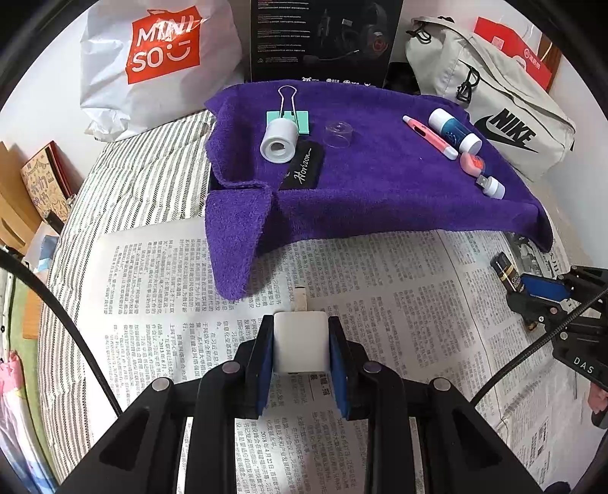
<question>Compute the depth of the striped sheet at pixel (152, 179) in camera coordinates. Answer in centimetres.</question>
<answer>18.0 cm.</answer>
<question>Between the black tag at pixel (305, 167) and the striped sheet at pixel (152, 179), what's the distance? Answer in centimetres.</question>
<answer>14.6 cm.</answer>
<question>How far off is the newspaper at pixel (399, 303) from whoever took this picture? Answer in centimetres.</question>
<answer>13.6 cm.</answer>
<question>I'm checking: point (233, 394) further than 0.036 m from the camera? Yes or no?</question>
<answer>Yes.</answer>
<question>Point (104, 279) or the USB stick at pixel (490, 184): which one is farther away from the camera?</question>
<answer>The USB stick at pixel (490, 184).</answer>
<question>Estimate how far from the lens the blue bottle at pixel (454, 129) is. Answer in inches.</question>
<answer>8.4 in.</answer>
